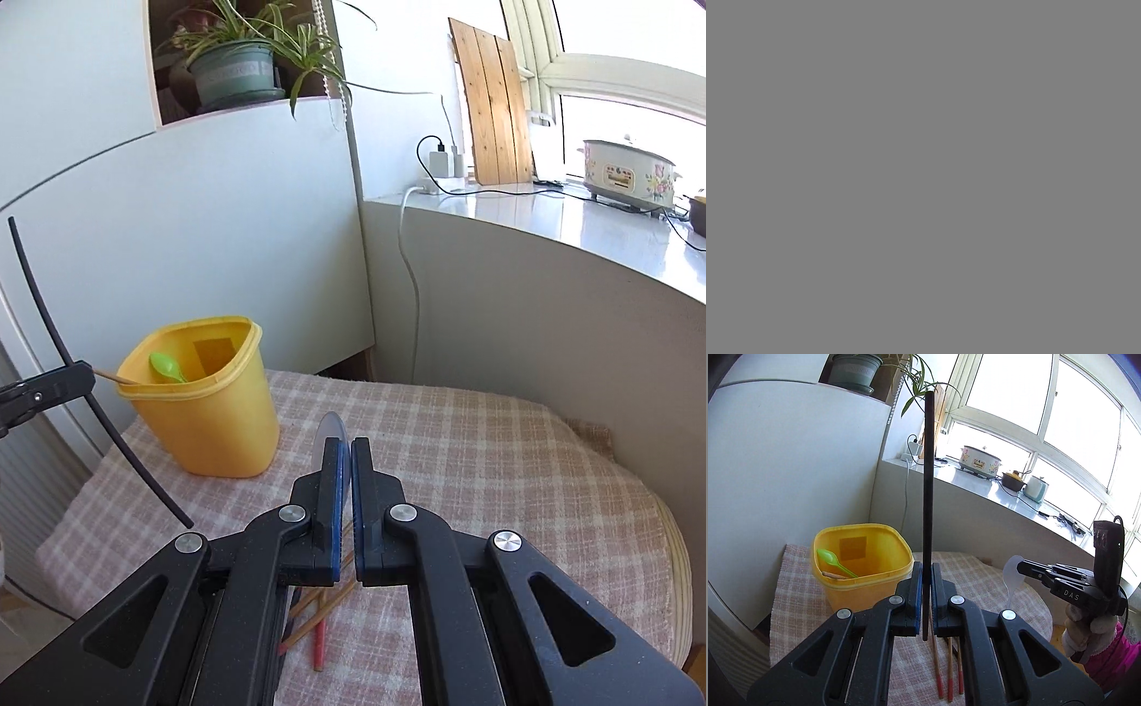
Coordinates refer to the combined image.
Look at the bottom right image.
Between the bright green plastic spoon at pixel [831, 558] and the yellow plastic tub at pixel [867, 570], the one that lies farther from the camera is the yellow plastic tub.
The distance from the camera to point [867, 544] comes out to 29.0 cm.
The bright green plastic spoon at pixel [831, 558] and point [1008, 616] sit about 24.0 cm from each other.
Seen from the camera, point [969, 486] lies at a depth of 57.0 cm.
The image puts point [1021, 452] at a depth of 100.9 cm.
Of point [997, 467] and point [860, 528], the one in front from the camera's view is point [860, 528].
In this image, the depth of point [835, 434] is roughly 31.3 cm.
